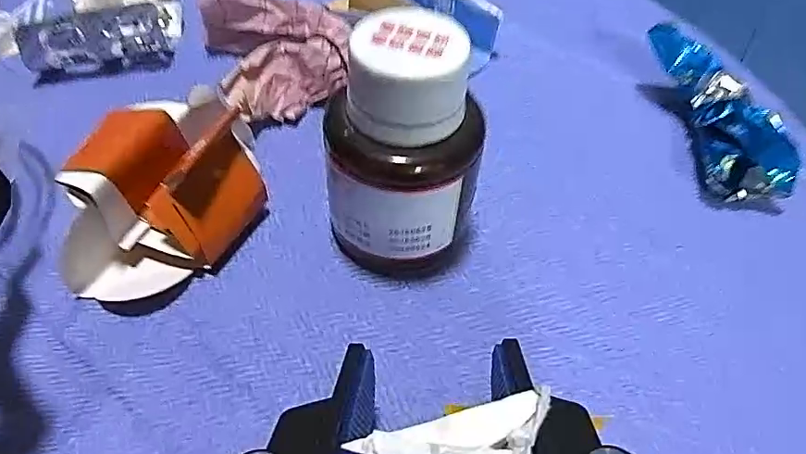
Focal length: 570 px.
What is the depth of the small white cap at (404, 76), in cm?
13.3
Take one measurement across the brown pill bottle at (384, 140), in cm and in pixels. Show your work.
Actual size ≈ 4.1 cm
Opposite edges: (325, 140), (484, 140)
Size in pixels = 484 − 325 = 159 px
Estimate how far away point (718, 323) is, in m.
0.168
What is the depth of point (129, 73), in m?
0.223
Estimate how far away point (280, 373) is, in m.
0.147
